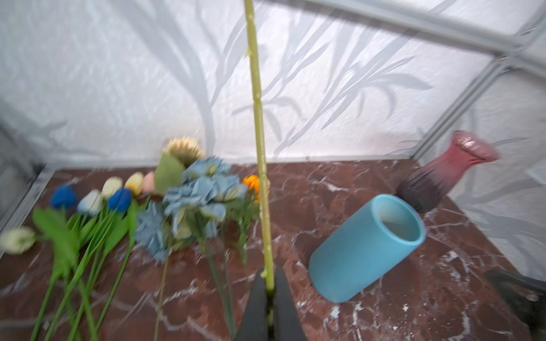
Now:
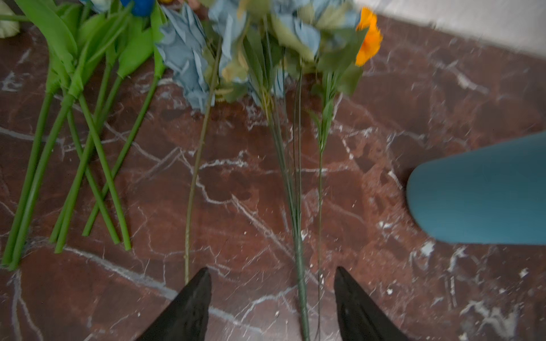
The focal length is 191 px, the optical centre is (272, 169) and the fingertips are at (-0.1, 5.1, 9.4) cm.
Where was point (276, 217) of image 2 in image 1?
[222, 324]
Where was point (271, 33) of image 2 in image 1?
[199, 212]
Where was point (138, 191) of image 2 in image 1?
[114, 339]
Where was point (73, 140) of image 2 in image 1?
[67, 312]
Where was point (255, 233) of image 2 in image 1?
out of view
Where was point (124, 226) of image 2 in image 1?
out of view
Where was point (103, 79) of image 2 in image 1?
[94, 260]
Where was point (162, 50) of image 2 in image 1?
[137, 235]
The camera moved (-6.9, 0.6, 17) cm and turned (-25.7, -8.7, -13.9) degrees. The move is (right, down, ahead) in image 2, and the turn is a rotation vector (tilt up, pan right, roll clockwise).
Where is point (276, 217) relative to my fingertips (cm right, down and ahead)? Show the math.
In image 1: (222, 324)
Lens distortion: small, but non-square pixels can throw off triangulation
Depth ≈ 22.4 cm
Right of the camera ≈ 0.5 cm
Down from the camera ≈ 5.2 cm
Offset = (right, down, depth) - fingertips = (0.5, 5.2, 22.4) - (-0.1, 5.1, 9.4) = (0.6, 0.1, 13.0) cm
Would the fingertips close on that exact spot? no
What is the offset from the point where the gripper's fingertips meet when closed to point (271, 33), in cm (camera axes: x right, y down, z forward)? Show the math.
In image 1: (199, 212)
Lens distortion: small, but non-square pixels can throw off triangulation
Depth ≈ 17.5 cm
Right of the camera ≈ -0.1 cm
Down from the camera ≈ -11.6 cm
Offset = (right, down, depth) - fingertips = (-0.1, -11.6, 17.5) - (-0.1, 5.1, 9.4) = (0.0, -16.7, 8.1) cm
Would the fingertips close on that exact spot? no
